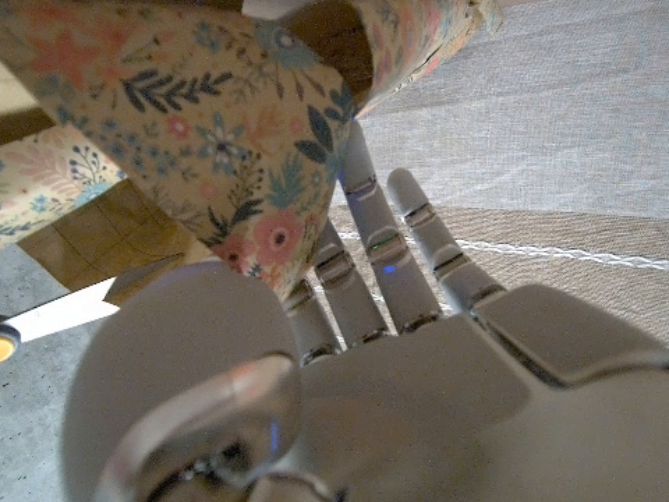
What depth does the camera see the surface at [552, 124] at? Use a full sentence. Measured from the camera, the surface at [552, 124] is 0.396 m away.
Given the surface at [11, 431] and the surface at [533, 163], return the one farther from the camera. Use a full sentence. Seen from the camera, of the surface at [11, 431] and the surface at [533, 163] the further one is the surface at [11, 431].
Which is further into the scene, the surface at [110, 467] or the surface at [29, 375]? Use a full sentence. Given the surface at [110, 467] and the surface at [29, 375], the farther one from the lens is the surface at [29, 375].
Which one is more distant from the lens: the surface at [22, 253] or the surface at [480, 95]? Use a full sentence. For the surface at [22, 253] versus the surface at [480, 95], the deeper object is the surface at [22, 253].
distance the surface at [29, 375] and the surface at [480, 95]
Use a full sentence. The surface at [29, 375] and the surface at [480, 95] are 1.067 m apart.
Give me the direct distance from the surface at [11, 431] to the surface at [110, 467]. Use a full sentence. A straight line from the surface at [11, 431] to the surface at [110, 467] would be 1.041 m long.
